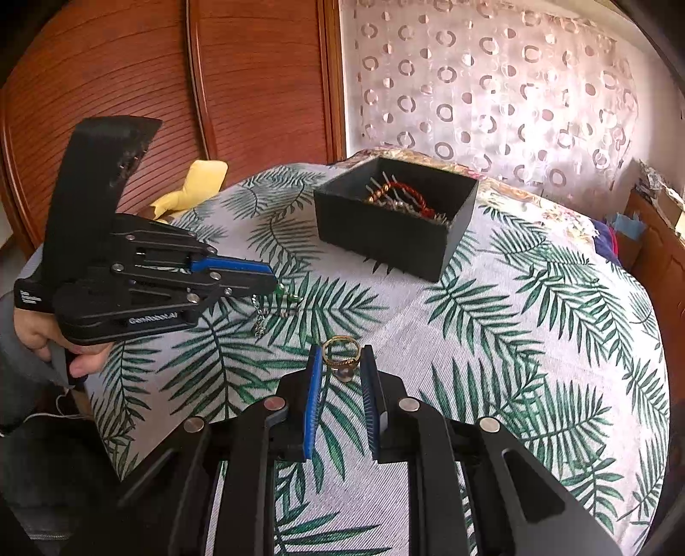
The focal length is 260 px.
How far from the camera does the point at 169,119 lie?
1.951 ft

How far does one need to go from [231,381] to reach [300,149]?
1221 millimetres

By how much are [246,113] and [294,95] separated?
0.284 m

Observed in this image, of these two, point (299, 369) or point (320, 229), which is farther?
point (320, 229)

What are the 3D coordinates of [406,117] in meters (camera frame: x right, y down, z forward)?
(0.524, -1.370, 1.740)

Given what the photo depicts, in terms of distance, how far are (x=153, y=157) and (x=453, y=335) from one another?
937 mm

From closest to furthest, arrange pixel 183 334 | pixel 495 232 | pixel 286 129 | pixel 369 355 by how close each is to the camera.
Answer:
pixel 369 355 → pixel 183 334 → pixel 495 232 → pixel 286 129

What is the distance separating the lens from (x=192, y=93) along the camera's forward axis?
601 millimetres

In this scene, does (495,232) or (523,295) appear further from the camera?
(495,232)

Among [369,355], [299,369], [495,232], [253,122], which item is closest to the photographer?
[369,355]

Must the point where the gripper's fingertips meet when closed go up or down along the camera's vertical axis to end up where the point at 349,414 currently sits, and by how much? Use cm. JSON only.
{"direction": "down", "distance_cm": 3.5}

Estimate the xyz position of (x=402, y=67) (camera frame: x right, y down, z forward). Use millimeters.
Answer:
(471, -1701, 1451)

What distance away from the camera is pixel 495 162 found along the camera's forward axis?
155.9cm

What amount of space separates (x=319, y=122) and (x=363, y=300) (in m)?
1.270

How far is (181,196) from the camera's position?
537 millimetres

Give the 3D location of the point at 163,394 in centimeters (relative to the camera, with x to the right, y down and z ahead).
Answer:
(-12.7, 7.6, 14.6)

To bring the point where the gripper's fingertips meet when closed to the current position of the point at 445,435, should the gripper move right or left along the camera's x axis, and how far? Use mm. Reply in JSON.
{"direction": "right", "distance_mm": 28}

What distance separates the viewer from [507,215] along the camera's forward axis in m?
0.293

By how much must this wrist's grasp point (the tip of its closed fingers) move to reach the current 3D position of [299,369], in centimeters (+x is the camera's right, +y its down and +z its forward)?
(-2.8, 1.5, 3.3)

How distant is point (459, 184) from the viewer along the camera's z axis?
24.9 cm

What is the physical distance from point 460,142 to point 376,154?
0.911 m

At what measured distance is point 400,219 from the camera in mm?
191

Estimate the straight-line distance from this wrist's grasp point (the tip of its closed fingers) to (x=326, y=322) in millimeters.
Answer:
62

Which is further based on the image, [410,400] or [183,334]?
[183,334]

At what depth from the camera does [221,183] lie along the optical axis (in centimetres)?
61.9

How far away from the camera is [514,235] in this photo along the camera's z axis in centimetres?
25.9

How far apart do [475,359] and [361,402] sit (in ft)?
0.264
